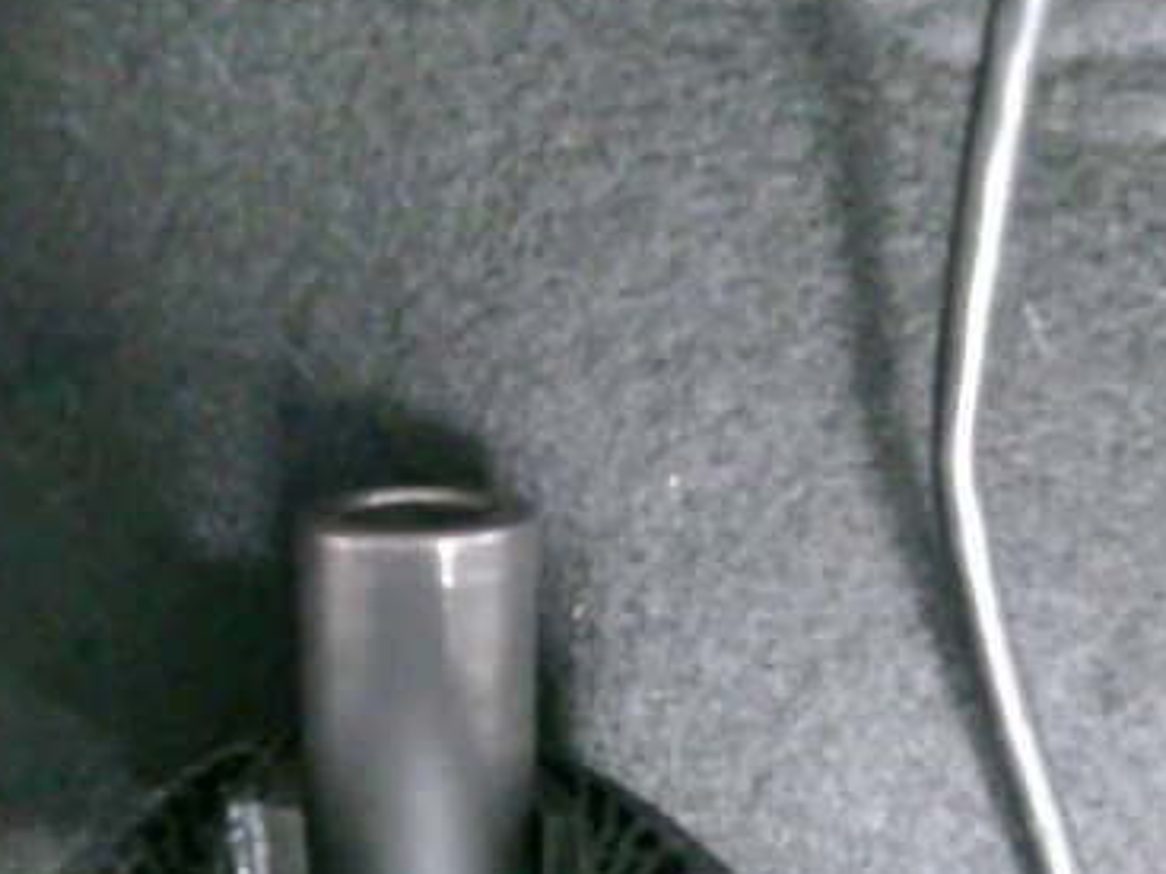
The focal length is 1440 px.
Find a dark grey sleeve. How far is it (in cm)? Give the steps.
Pixel: (420, 716)
Edge pixels: (303, 734), (538, 734)
Span in the image = 538 − 303 = 235 px
Real span ≈ 1.8 cm
Depth = focal length × real span / span in the image = 1440 × 1.8 / 235 = 11.0 cm
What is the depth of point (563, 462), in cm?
12.3
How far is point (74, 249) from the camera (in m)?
0.119
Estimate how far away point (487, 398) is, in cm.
12.2
